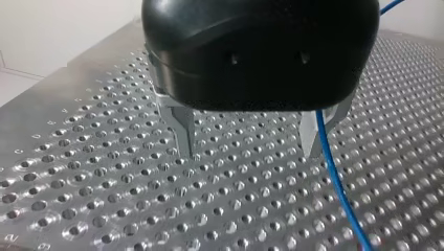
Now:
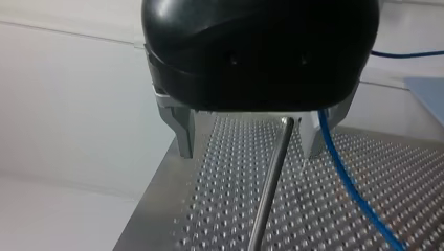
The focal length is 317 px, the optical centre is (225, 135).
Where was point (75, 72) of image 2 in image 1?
out of view
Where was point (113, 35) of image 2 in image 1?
out of view
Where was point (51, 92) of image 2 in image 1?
out of view
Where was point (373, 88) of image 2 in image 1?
out of view
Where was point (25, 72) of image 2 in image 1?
out of view
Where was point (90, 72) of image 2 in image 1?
out of view
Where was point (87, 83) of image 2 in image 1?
out of view
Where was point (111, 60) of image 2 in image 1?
out of view
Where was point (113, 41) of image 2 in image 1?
out of view
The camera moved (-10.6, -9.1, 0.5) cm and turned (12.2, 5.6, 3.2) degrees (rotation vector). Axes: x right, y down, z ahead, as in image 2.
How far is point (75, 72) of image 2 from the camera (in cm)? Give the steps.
Match in image 1: out of view, so can't triangulate
Depth by eye ~ 121.9 cm
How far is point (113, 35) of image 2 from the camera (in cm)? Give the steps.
Match in image 1: out of view, so can't triangulate
Depth by eye ~ 118.4 cm
